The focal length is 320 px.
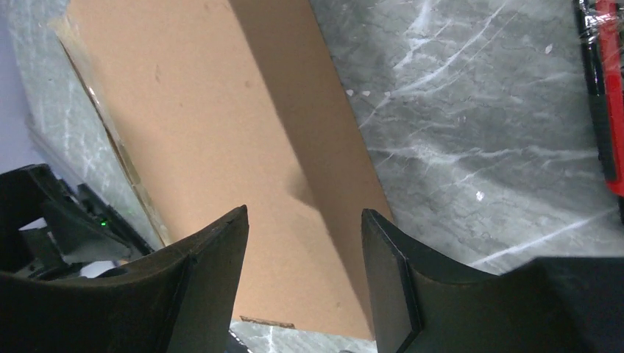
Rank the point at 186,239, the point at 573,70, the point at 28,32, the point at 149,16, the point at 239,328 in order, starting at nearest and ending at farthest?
the point at 186,239 < the point at 573,70 < the point at 149,16 < the point at 239,328 < the point at 28,32

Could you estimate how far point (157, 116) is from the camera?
20.7cm

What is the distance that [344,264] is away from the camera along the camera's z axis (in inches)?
6.32

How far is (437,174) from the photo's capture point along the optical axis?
0.590 feet

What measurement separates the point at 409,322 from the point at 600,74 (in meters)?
0.11

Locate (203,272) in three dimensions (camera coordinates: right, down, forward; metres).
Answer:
(-0.033, 0.028, 0.091)

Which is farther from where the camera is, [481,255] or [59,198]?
[59,198]

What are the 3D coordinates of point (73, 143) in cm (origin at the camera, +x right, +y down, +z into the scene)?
(-38.9, -5.1, 50.4)

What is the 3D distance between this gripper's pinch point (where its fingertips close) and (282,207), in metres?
0.02

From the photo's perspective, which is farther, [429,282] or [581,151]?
[581,151]

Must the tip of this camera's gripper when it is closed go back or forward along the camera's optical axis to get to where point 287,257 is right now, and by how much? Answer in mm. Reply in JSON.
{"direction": "forward", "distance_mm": 33}

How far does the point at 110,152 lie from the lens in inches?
17.06

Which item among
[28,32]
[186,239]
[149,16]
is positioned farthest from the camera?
[28,32]

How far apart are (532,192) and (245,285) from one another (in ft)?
0.59

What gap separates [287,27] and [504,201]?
0.14 meters

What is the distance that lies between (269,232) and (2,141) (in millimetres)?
696

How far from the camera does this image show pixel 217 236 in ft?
0.35

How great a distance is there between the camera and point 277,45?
0.16 meters

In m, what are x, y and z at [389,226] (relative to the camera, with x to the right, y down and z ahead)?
(0.026, 0.019, 0.116)

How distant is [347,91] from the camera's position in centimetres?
19.3

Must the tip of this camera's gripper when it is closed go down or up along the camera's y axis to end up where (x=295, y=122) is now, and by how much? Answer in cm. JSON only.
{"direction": "up", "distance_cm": 4.4}

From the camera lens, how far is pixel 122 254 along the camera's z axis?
305 millimetres

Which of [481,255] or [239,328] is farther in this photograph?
[239,328]

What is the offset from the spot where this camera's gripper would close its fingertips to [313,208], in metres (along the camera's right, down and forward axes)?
(0.004, -0.002, 0.008)

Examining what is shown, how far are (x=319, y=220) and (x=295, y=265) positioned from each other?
0.04 m

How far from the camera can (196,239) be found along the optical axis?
0.336ft

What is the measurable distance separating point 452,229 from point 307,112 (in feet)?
0.35
